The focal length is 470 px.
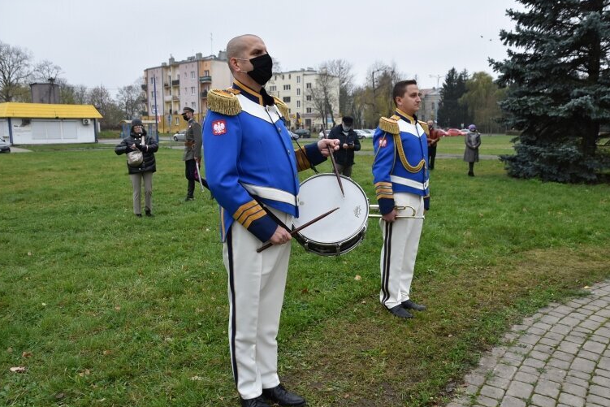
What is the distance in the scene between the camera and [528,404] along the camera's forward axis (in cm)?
330

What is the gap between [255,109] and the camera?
9.75 feet

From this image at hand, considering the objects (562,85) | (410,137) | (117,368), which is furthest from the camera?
(562,85)

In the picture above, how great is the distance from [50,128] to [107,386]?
51552 millimetres

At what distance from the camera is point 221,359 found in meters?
3.92

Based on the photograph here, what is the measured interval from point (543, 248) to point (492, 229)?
3.42 feet

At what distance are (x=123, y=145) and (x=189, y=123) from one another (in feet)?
6.60

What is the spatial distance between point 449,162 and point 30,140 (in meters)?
43.4

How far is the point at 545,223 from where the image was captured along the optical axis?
8476 millimetres

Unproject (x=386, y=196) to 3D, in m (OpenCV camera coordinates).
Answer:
(0.77, -0.07, 4.44)

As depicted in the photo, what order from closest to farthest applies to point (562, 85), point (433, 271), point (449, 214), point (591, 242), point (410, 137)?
point (410, 137)
point (433, 271)
point (591, 242)
point (449, 214)
point (562, 85)

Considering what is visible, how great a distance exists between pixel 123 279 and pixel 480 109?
82.2 m

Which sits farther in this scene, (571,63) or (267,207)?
(571,63)

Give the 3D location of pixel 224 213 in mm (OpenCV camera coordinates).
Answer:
(-513, 62, 2998)

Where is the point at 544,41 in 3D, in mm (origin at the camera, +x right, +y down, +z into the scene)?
(6987, -4737, 13679)

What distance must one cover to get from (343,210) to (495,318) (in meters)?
2.27

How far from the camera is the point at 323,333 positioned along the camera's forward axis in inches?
174

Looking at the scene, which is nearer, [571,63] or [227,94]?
[227,94]

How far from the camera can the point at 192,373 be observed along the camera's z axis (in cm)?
372

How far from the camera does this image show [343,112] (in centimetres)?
7919

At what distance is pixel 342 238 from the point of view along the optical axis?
339 cm

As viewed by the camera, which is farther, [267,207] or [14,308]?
[14,308]

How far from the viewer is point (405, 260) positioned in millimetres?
4851
